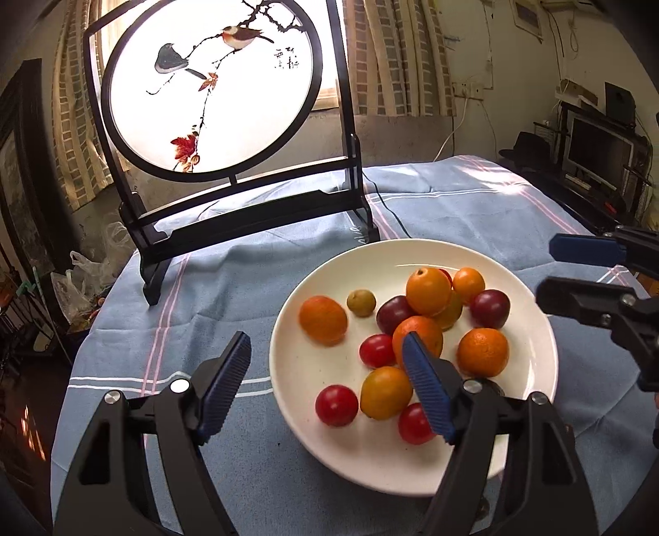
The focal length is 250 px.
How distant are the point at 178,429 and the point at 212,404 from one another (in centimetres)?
1.8

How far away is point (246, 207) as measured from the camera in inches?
13.66

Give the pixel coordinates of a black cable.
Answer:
(394, 214)

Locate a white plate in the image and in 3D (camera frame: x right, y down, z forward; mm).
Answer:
(531, 330), at (196, 56, 177)

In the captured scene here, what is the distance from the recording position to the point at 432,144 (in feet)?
3.156

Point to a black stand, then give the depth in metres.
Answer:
(214, 95), 0.238 metres

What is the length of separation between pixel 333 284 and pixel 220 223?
20.3 centimetres

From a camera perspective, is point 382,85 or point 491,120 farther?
point 491,120

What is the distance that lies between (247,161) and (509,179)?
21.98 inches

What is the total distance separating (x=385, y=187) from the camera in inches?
18.81

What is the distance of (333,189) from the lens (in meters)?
0.479

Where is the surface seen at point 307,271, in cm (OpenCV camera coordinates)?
(-2.4, 0.0, 32.5)

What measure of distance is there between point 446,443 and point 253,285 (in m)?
0.273

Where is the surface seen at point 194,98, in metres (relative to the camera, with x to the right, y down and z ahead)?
(-0.164, -0.216, 0.230)

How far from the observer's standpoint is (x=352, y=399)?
157 mm

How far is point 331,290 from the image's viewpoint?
25.9 centimetres

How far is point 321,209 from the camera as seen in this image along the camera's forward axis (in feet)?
1.207

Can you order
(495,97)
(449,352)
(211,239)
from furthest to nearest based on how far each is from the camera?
(495,97), (211,239), (449,352)

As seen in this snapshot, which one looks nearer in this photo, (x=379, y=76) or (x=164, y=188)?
(x=379, y=76)

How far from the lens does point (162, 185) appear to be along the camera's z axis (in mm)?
921
